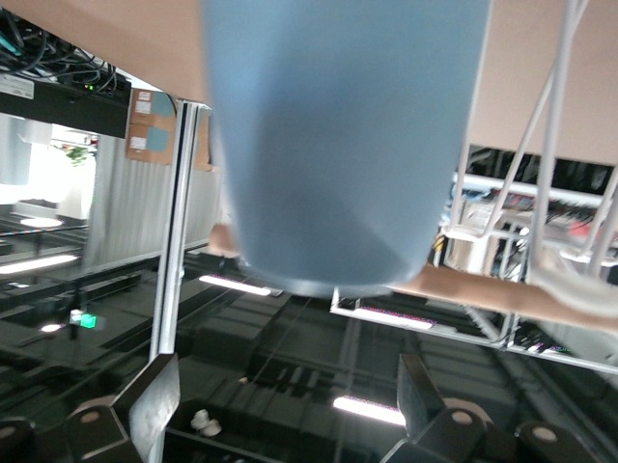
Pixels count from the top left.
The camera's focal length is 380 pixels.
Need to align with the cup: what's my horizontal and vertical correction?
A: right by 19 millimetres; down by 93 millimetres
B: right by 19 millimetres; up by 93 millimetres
B
